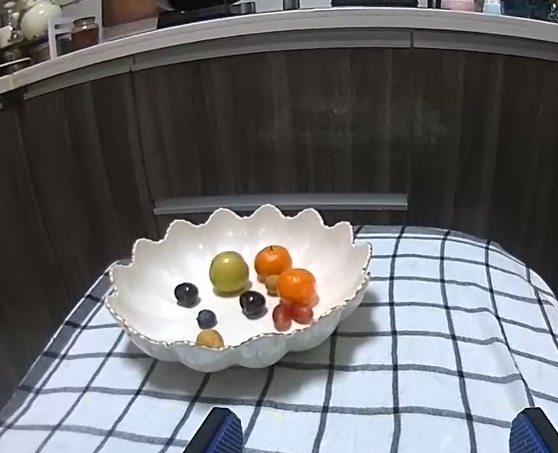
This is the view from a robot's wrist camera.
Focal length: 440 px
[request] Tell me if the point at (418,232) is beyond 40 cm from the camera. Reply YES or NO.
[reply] YES.
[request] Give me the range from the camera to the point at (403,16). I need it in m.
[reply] The camera is 0.738 m from the point at (403,16).
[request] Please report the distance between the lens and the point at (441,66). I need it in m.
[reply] Estimated at 0.780 m.
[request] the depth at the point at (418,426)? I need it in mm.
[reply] Estimated at 313 mm.
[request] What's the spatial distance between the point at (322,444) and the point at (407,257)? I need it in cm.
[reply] Close to 30.9 cm.
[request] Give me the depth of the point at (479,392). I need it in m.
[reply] 0.330 m from the camera.
